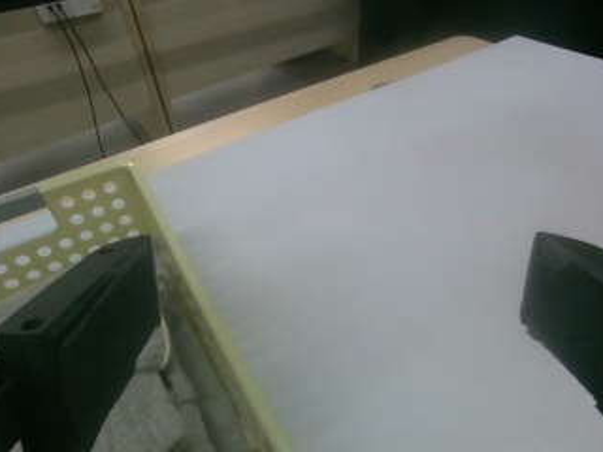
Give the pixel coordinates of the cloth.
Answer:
(134, 417)

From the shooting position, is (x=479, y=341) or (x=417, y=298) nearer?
(x=479, y=341)

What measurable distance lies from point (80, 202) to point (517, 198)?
0.36 metres

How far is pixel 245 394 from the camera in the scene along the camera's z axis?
16.1 centimetres

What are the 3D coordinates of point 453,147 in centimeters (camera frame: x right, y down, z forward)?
(15.7, -8.1, 42.2)

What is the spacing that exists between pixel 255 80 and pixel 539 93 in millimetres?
1738

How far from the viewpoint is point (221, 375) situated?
9.00 inches

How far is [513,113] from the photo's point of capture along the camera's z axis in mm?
466

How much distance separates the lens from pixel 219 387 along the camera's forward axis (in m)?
0.24

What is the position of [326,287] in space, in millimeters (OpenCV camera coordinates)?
(19, 45, 300)

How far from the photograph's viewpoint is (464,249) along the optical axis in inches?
12.58

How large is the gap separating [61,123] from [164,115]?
355 millimetres

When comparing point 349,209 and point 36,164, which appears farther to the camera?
point 36,164

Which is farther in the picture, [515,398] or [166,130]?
[166,130]

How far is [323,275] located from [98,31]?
126.3 centimetres

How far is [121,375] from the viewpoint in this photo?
0.08 metres

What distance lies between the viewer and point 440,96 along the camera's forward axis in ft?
1.66

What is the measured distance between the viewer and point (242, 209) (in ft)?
1.21
